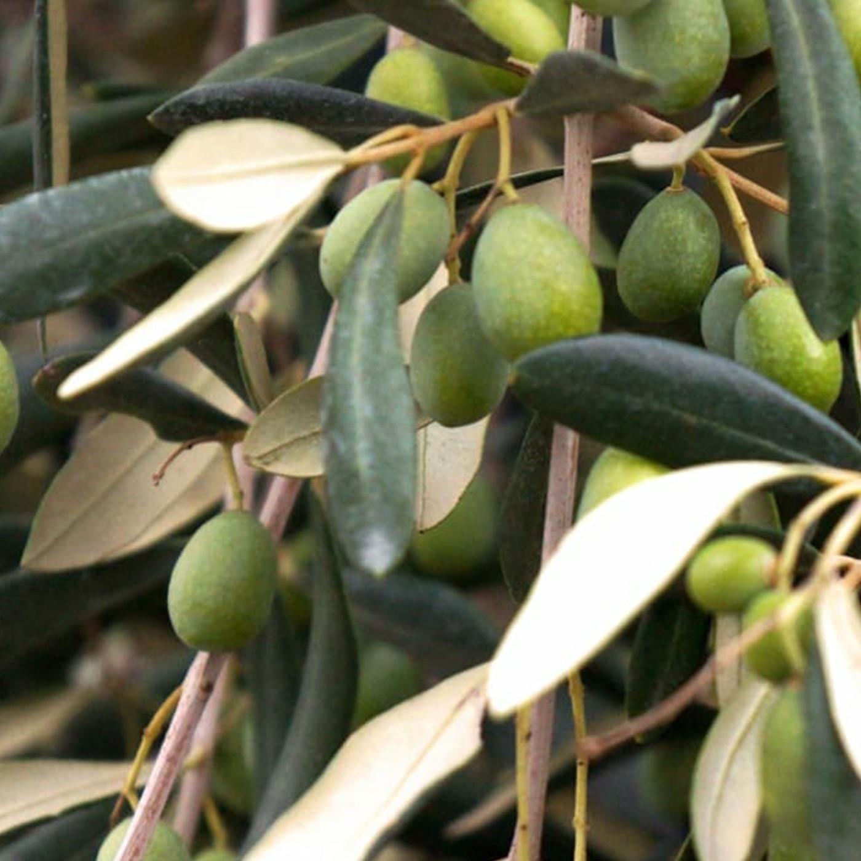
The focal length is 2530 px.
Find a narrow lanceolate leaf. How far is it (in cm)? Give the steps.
Pixel: (369, 408)
Edge pixels: (369, 571), (393, 196)
Span in the image = √((393 - 369)² + (571 - 196)²) = 376 px
True span ≈ 4.9 cm
Depth = focal length · true span / span in the image = 2530 · 4.9 / 376 = 33.0 cm
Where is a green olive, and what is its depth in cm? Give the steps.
Pixel: (533, 281)
Edge pixels: (510, 205), (550, 342)
Span in the image = √((550 - 510)² + (342 - 205)²) = 143 px
True span ≈ 1.9 cm
Depth = focal length · true span / span in the image = 2530 · 1.9 / 143 = 33.6 cm
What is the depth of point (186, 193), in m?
0.325
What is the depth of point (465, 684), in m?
0.362
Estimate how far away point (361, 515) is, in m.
0.325
